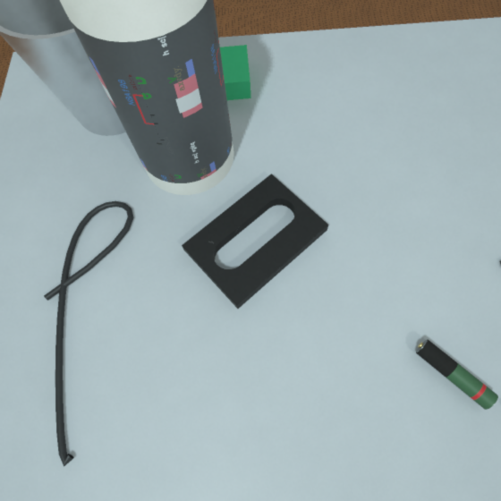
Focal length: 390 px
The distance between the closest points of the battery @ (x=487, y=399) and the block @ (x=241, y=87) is 21.6 centimeters.
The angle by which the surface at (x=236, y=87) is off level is 89°.
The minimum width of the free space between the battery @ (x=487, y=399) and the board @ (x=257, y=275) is 8.7 centimeters.
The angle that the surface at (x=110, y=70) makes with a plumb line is 0°.
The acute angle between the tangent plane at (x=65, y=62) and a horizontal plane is 82°.
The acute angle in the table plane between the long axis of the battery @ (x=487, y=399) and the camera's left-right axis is 43°.
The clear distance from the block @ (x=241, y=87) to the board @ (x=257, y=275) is 7.8 centimeters.
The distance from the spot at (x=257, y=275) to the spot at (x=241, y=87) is 15.1 centimeters.
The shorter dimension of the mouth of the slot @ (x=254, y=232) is 2.1 centimeters.
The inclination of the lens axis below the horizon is 67°.
